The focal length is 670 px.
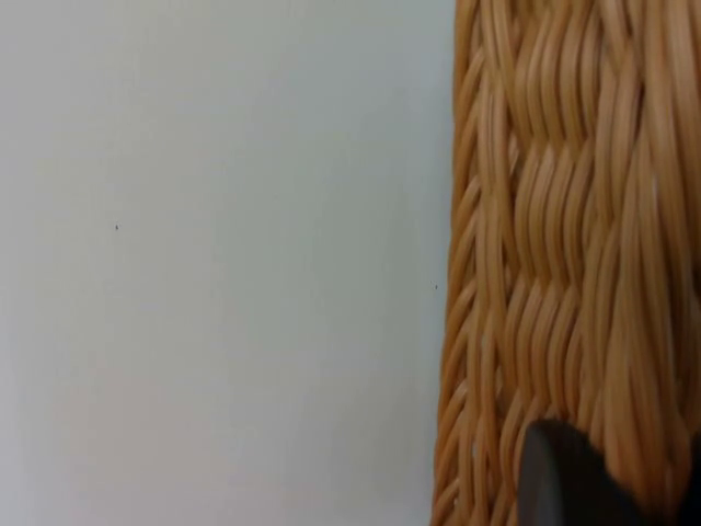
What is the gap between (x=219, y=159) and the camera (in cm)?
22.6

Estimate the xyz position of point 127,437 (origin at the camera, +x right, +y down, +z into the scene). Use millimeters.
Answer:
(-73, 53, 219)

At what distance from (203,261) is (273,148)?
1.82 inches

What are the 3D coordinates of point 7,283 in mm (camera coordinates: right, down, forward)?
(-100, 2, 196)

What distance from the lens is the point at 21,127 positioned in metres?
0.194

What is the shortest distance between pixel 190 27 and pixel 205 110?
1.01 inches

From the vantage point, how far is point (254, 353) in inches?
9.33

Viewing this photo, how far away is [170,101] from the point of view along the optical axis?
8.49 inches

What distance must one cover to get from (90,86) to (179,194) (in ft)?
0.135

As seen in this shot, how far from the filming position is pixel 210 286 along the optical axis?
0.229 metres

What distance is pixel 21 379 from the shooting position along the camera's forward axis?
0.656ft

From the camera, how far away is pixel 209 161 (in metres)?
0.225

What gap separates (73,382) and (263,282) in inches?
2.69

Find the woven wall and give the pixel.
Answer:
[570,240]

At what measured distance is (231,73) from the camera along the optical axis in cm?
22.5
